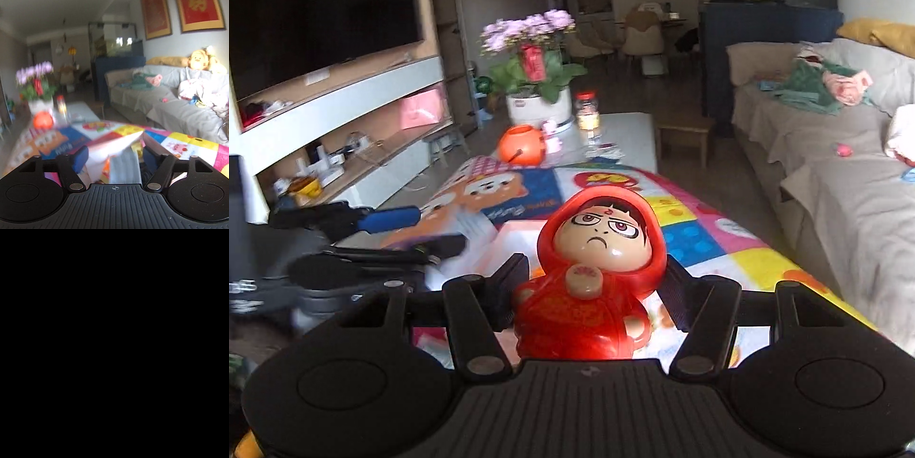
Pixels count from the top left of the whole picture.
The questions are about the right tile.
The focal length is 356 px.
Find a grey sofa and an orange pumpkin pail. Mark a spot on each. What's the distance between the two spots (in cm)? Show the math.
Grey sofa: at (847, 165), depth: about 82.0 cm
Orange pumpkin pail: at (521, 148), depth: about 103.6 cm
Difference in the image plane: about 93.7 cm
Depth difference = 103.6 - 82.0 = 21.6 cm
Straight-line distance = sqrt(difference in the image plane^2 + depth difference^2) = sqrt(93.7^2 + 21.6^2) = 96.2 cm
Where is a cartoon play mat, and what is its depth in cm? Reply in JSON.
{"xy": [719, 235], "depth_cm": 49.8}
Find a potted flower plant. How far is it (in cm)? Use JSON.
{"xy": [535, 74], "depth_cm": 133.6}
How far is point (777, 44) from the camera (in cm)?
175.3
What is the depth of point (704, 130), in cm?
179.7
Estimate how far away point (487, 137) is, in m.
2.81
